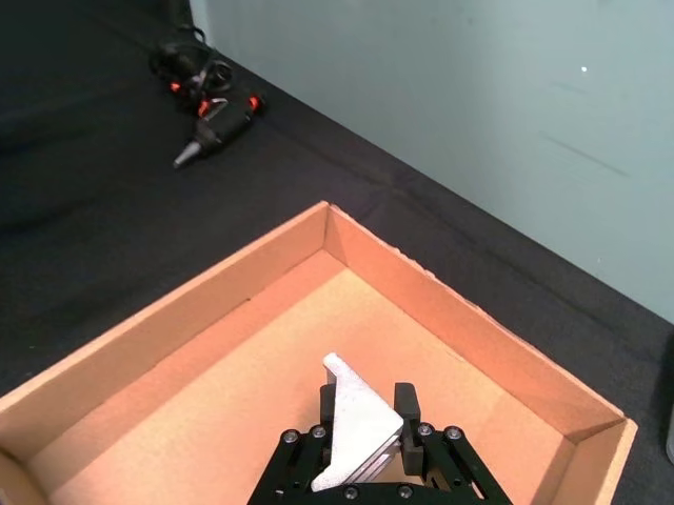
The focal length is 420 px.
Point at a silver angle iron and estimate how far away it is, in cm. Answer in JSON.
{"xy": [356, 413], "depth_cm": 13.9}
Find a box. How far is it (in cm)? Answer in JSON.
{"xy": [211, 306], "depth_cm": 22.8}
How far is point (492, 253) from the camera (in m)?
0.309
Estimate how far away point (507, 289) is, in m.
0.288
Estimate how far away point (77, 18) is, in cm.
46.9
